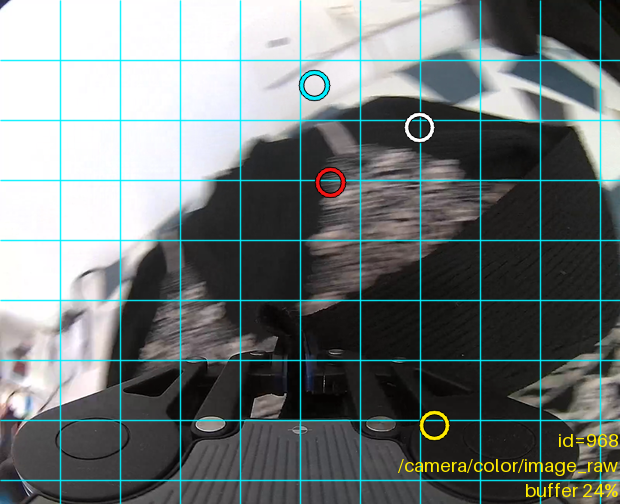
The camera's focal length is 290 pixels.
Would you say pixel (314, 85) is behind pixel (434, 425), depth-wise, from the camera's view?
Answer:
Yes
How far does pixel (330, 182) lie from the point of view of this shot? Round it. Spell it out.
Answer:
Twenty-six centimetres
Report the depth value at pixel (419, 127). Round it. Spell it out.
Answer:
Twenty-two centimetres
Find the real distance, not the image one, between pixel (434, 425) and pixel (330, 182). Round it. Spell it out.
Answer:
Twenty-three centimetres
